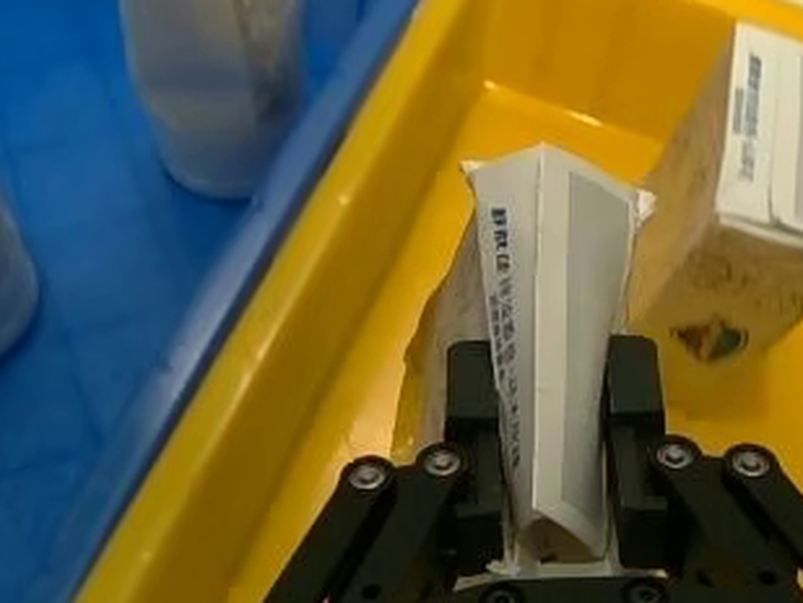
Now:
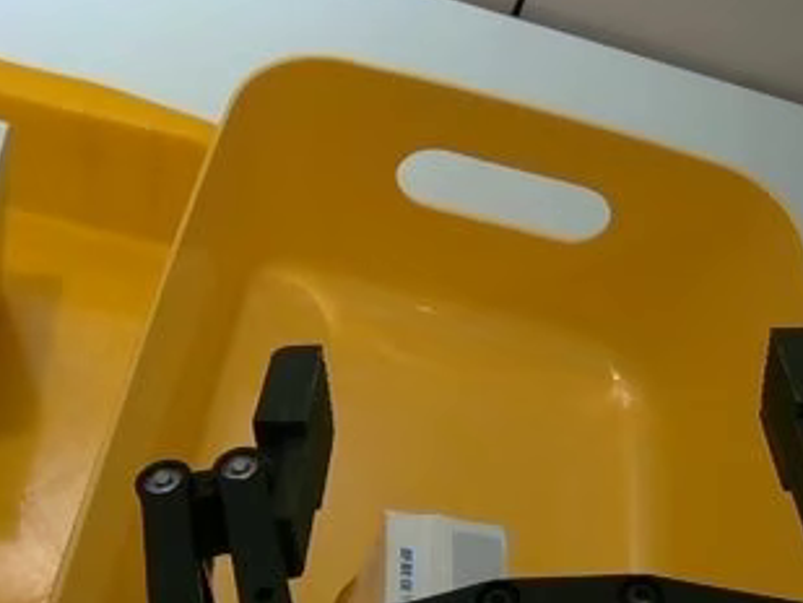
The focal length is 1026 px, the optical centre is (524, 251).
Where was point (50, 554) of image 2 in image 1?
out of view
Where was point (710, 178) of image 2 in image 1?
out of view
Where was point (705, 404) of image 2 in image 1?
out of view
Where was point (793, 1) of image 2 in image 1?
out of view
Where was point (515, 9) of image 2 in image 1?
out of view
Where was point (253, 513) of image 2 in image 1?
on the gripper
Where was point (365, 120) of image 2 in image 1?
out of view
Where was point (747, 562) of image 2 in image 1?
out of view
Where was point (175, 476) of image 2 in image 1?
on the gripper
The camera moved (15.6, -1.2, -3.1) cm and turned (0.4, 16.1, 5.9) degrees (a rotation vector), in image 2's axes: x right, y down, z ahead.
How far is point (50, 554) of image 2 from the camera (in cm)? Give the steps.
Match in image 1: out of view, so can't triangulate
Depth by eye ≈ 32.6 cm
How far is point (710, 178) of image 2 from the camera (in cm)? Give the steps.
Match in image 1: out of view, so can't triangulate
Depth by eye ≈ 36.7 cm
